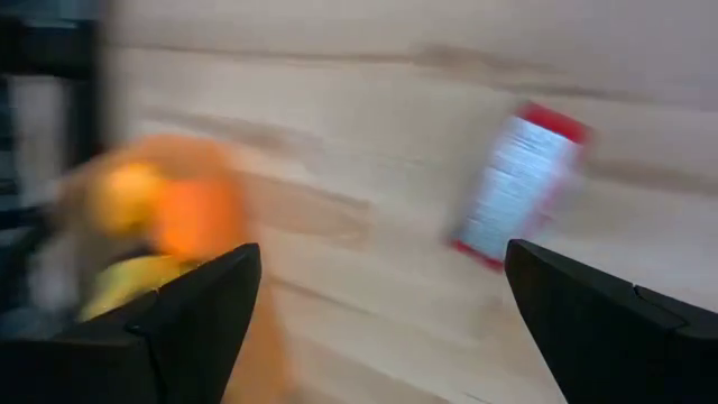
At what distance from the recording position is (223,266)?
3.48 inches

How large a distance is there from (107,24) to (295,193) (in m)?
0.309

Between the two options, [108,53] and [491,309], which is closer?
[491,309]

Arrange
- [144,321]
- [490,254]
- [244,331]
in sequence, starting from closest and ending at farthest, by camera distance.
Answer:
[144,321], [244,331], [490,254]

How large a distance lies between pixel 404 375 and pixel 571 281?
0.243 meters

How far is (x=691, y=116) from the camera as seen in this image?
7.27 inches

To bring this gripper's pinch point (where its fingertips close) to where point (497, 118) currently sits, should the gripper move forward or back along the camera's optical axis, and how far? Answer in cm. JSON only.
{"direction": "forward", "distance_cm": 12.1}

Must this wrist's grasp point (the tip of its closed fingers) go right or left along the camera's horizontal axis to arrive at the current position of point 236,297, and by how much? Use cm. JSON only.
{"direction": "left", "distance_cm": 4.0}

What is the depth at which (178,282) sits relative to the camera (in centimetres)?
7.9

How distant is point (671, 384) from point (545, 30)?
0.208 metres

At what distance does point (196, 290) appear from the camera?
7.5 cm

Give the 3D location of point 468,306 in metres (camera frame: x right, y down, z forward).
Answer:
(0.079, 0.073, 0.256)

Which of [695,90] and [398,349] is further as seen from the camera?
[398,349]

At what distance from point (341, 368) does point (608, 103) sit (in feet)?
0.916

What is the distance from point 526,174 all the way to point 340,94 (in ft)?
0.563

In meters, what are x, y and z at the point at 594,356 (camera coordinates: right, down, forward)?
(0.048, 0.031, 0.074)

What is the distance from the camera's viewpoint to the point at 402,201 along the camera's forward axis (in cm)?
27.1

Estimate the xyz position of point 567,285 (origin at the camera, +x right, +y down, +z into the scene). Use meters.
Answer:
(0.047, 0.018, 0.080)

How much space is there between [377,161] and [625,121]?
153mm

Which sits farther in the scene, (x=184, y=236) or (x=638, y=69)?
(x=184, y=236)

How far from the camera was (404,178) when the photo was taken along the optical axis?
0.877ft

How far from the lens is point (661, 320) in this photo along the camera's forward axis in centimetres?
6.1

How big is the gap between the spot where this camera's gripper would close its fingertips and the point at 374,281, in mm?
189

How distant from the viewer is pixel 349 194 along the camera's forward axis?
29.2 centimetres

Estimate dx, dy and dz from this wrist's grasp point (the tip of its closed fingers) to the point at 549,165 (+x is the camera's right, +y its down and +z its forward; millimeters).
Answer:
(69, -34, 41)

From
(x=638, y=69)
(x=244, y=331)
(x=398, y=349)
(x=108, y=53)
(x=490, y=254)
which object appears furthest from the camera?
(x=108, y=53)

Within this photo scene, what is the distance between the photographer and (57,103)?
16.59 inches
